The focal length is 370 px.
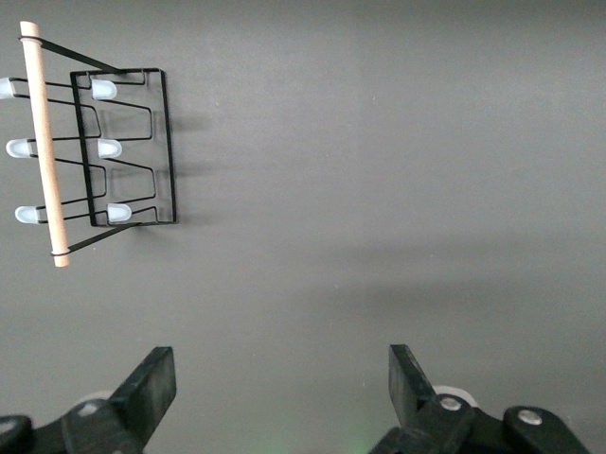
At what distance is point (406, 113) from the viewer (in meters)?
0.53

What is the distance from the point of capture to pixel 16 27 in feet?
1.70

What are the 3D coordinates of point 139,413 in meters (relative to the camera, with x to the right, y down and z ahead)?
(-0.055, 0.061, 0.121)

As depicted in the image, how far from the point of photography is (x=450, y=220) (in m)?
0.57

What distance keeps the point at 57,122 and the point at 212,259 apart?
30.6cm

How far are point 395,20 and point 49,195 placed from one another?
1.607 ft

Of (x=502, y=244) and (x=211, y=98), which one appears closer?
(x=211, y=98)

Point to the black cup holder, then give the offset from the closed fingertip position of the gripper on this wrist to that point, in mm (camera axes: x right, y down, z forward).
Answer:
(133, 150), offset (-249, -183, 383)

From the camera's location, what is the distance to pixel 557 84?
526 mm

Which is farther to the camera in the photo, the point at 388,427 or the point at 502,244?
the point at 388,427

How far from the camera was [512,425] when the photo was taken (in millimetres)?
96

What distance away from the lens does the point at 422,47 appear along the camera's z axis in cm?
51.7

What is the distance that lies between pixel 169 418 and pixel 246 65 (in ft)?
1.95

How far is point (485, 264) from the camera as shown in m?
0.58

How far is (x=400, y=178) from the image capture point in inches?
21.75

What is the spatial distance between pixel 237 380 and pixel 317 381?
13.6cm

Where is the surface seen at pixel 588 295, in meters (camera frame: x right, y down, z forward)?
(0.459, 0.105, 0.590)

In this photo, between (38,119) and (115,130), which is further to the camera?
(115,130)
